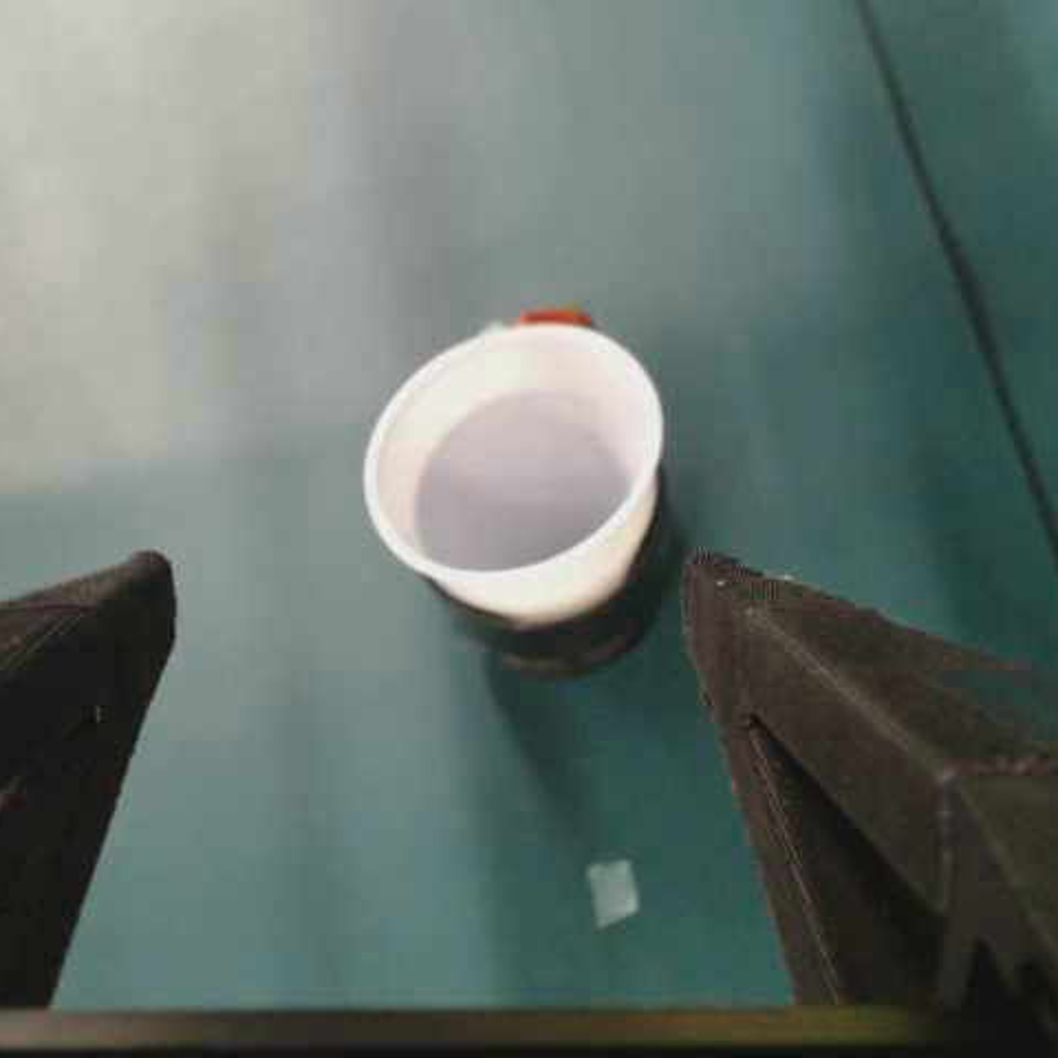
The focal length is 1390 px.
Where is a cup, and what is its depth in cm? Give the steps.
Position in the image: (510, 479)
Edge pixels: (421, 366), (635, 574)
Size in pixels = √((635 − 421)² + (574 − 366)²) = 298 px
Real size ≈ 8.0 cm
Depth = focal length × real size ÷ size in pixels = 1390 × 8.0 ÷ 298 = 37.3 cm
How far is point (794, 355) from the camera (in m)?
0.45
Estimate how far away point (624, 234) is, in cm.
48.0
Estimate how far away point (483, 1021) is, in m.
0.06
